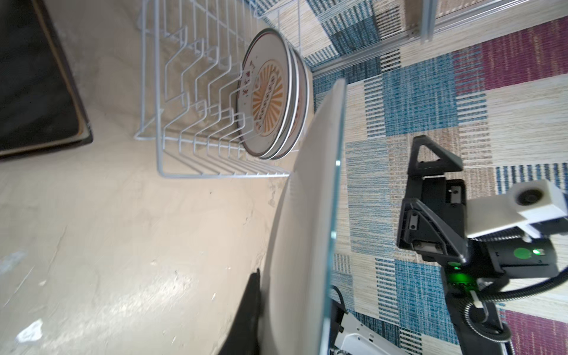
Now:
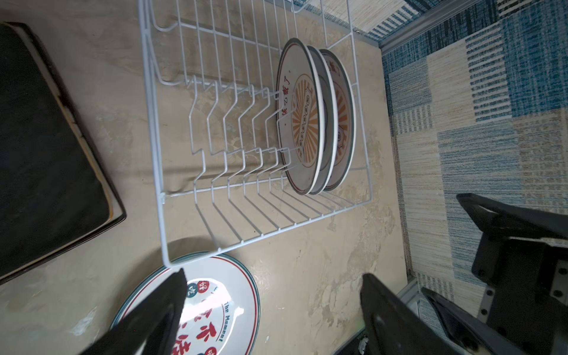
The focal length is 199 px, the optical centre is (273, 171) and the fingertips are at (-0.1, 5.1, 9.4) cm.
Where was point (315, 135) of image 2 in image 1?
[278, 107]
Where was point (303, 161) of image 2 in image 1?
[261, 132]
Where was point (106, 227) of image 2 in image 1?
[68, 145]
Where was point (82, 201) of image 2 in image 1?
[45, 108]
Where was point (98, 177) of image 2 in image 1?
[69, 90]
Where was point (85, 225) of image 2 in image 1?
[49, 133]
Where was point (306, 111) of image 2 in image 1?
[270, 89]
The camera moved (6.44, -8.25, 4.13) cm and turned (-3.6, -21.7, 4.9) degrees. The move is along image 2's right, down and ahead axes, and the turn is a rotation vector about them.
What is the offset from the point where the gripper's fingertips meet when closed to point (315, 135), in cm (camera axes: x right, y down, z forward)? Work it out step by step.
In image 1: (278, 107)
Lens distortion: small
Corrected for the turn = (278, 107) rotated by (3.6, 21.7, -4.9) degrees = (352, 83)
Parallax in y = 83 - 135 = -52 px
Pixels from centre = 83 - 171 = -88 px
Depth = (focal length * move down - pixels from centre * move ahead) / parallax = (199 * (-8.25) - (-88) * 4.13) / (-52) = (-1641.75 - (-363.44)) / (-52) = -1278.31 / (-52) = 24.6 cm
Right of the camera ≈ 5.3 cm
Down from the camera ≈ -4.2 cm
From the fingertips = (right, down, depth) - fingertips = (5.3, -4.2, 24.6) - (-0.1, 5.1, 9.4) = (5.4, -9.3, 15.2) cm
Would closing now pinch that exact spot? no
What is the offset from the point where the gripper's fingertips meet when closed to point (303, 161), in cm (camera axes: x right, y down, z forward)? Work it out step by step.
In image 1: (261, 132)
Lens distortion: small
Corrected for the turn = (261, 132) rotated by (3.6, 21.7, -4.9) degrees = (335, 114)
Parallax in y = 114 - 161 = -47 px
Pixels from centre = 114 - 171 = -57 px
Depth = (focal length * move down - pixels from centre * move ahead) / parallax = (199 * (-8.25) - (-57) * 4.13) / (-47) = (-1641.75 - (-235.41)) / (-47) = -1406.34 / (-47) = 29.9 cm
Right of the camera = (x - centre x) * depth / focal length = (303 - 273) * 29.9 / 199 = 4.5 cm
Down from the camera = (y - centre y) * depth / focal length = (161 - 171) * 29.9 / 199 = -1.5 cm
From the fingertips = (right, down, depth) - fingertips = (4.5, -1.5, 29.9) - (-0.1, 5.1, 9.4) = (4.6, -6.6, 20.5) cm
Would closing now pinch that exact spot? no
